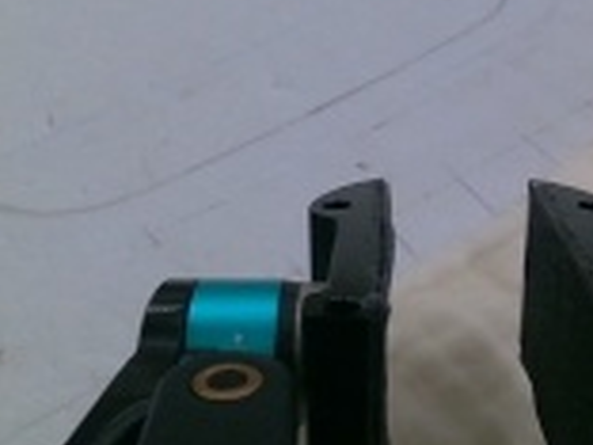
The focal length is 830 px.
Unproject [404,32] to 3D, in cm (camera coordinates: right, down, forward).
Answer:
(2.6, -4.6, 19.7)

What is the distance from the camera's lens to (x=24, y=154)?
17.3 cm

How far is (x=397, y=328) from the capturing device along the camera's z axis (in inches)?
5.73

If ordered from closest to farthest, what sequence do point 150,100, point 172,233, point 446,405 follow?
point 446,405, point 172,233, point 150,100

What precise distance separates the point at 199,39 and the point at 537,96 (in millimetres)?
79

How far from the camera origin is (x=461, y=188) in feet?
0.543

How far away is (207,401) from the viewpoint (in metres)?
0.068

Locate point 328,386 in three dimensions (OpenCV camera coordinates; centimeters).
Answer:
(0.3, 1.5, 7.6)

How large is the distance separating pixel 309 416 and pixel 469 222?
0.298ft

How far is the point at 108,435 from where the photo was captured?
73 millimetres

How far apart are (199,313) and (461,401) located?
68 millimetres

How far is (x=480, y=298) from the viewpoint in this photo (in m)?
0.149

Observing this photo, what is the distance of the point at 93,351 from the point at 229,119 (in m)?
0.060

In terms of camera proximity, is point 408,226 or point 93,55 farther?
point 93,55

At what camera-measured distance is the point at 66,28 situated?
19.8 centimetres

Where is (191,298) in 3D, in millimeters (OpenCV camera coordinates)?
(-10, 8, 84)

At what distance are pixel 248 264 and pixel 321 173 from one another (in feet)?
0.087

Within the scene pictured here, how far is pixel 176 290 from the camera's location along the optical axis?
86 millimetres

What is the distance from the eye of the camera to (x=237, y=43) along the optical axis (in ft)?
0.637

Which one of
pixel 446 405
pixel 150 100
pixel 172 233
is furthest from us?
pixel 150 100

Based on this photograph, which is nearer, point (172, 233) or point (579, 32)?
point (172, 233)

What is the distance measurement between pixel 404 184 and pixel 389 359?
0.040 metres

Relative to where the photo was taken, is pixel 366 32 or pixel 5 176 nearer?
pixel 5 176
